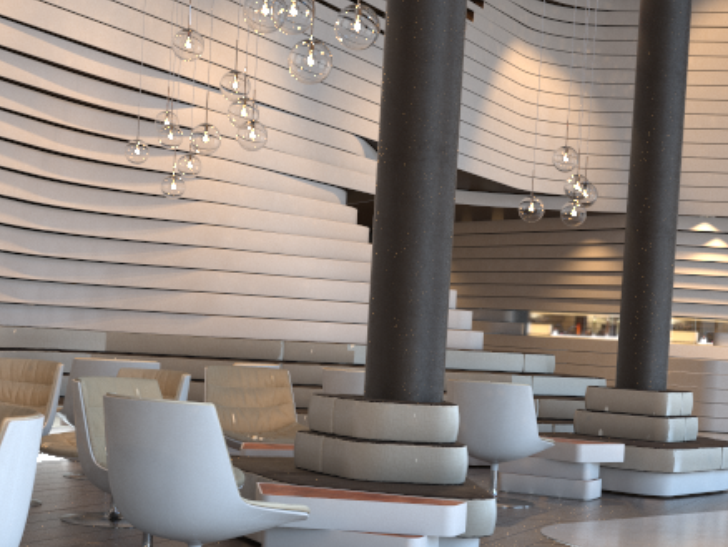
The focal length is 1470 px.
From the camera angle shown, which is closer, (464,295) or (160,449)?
(160,449)

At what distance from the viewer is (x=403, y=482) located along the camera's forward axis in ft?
21.3

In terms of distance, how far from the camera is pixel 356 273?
1272 cm

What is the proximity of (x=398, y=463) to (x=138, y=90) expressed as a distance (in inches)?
211

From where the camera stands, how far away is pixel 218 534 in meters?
4.93

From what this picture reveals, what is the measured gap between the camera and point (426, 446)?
21.3 feet

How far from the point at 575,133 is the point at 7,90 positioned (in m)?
10.4

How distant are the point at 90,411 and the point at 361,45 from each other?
194cm

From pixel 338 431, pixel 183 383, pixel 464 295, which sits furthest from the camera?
pixel 464 295

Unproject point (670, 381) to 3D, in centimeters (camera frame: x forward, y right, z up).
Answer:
(1882, 394, -140)

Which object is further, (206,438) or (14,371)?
(14,371)

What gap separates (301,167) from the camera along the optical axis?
42.7 feet

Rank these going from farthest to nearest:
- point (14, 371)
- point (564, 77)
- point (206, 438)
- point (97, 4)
point (564, 77) → point (97, 4) → point (14, 371) → point (206, 438)

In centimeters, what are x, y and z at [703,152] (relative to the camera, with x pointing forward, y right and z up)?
(1851, 424, 150)

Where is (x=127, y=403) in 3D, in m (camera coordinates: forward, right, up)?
(4.87, -0.79, -0.43)

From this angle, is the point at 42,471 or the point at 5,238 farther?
the point at 5,238

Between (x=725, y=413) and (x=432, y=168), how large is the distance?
1251 centimetres

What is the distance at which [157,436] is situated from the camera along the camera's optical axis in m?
4.81

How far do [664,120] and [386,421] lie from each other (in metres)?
5.05

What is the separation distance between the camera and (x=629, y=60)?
61.6 ft

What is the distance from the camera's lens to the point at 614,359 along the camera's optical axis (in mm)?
19635

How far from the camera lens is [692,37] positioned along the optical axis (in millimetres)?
18613

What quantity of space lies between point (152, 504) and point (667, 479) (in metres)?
5.83
